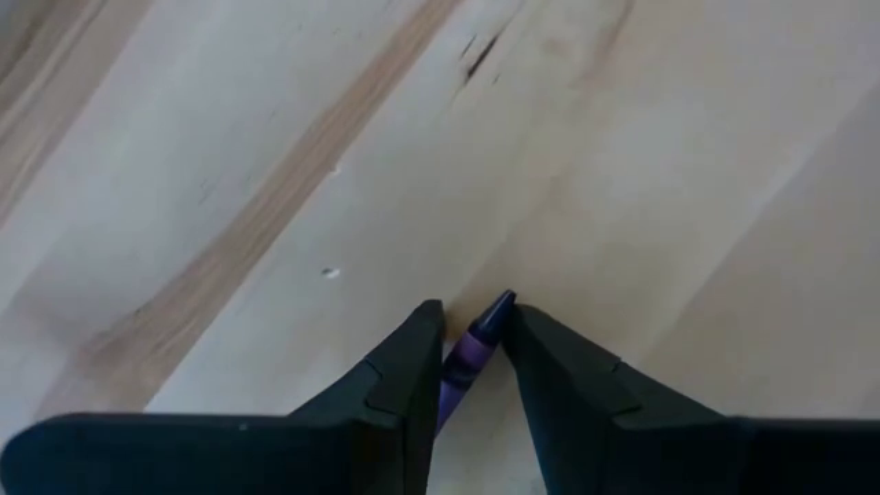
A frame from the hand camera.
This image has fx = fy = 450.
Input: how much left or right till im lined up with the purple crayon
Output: left: 0.005 m
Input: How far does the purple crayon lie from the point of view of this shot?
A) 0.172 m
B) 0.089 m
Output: B
